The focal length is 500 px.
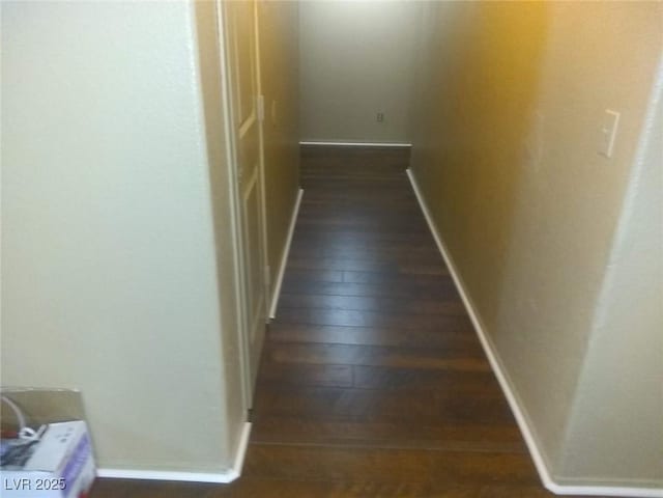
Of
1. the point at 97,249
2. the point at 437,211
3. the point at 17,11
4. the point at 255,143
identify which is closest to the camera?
the point at 17,11

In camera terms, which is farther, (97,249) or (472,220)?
(472,220)

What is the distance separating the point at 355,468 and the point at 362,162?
4.10 metres

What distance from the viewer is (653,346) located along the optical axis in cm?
139

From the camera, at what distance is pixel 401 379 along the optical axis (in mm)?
2113

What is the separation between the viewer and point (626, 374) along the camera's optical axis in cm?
144

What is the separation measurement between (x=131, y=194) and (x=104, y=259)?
0.68 feet

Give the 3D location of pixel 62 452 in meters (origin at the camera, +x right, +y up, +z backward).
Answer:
(-0.77, -0.58, -1.43)

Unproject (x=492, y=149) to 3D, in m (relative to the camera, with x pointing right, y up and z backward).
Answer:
(0.75, 0.46, -2.34)

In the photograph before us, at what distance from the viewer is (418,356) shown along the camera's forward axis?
7.42 feet

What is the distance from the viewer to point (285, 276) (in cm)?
292

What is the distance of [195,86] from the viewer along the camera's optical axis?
1147mm

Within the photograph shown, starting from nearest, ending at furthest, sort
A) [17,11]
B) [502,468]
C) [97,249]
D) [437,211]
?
[17,11] < [97,249] < [502,468] < [437,211]

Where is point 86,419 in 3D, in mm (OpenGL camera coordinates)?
(-756, -526, -1543)

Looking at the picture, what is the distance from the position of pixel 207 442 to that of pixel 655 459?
140 cm

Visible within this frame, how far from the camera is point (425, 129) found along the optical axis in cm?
425

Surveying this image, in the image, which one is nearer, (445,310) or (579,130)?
(579,130)

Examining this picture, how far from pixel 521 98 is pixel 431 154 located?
6.31ft

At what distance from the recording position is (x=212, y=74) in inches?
49.5

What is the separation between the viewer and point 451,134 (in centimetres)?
324

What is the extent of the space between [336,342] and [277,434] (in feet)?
2.01

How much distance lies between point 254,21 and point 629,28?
50.9 inches

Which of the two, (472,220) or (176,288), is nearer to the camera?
(176,288)
